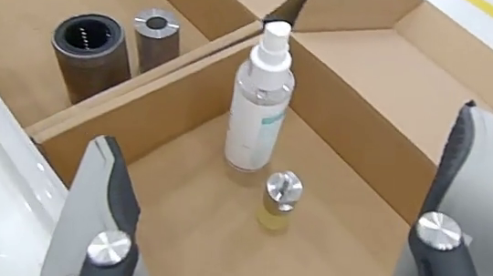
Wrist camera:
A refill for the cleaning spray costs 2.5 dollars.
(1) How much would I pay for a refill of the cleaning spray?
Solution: 2.5 dollars
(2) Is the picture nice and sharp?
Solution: No, it's a bit soft and blurry.
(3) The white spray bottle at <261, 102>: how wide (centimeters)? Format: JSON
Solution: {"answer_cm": 3.9}
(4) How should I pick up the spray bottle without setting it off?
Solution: Hold it upright around its body and keep clear of the pump top.
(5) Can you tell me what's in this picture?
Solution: Two gripper fingers reach over a cardboard box holding a white spray bottle and a small metal-topped cylinder with a yellowish base, with two more cylindrical parts in a neighbouring cardboard compartment.
